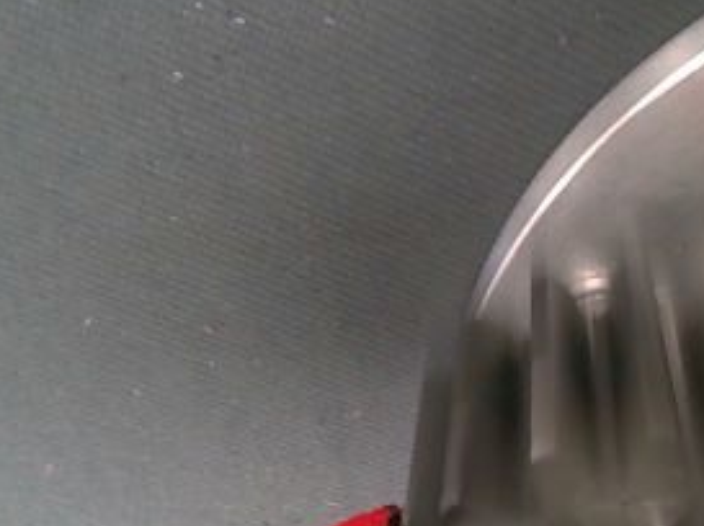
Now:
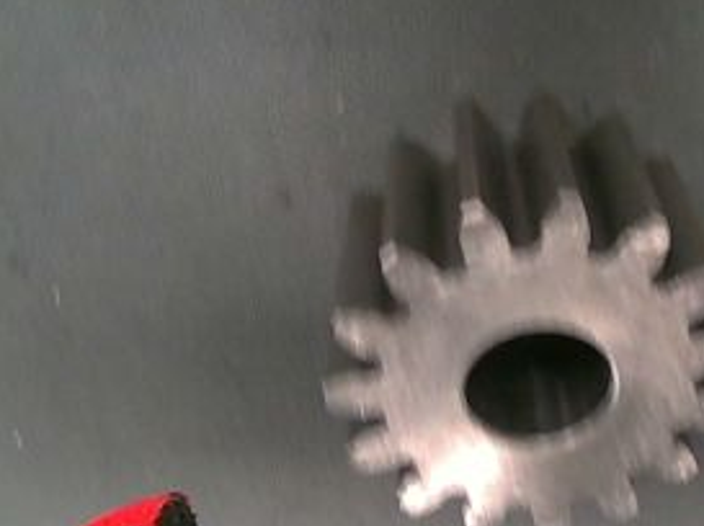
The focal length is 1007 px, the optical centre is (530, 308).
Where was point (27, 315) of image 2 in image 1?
out of view
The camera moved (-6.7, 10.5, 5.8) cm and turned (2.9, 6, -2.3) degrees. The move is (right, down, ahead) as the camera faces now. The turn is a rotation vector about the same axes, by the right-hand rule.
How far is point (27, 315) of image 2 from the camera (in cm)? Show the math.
In image 1: out of view, so can't triangulate
Depth by eye ~ 11.6 cm
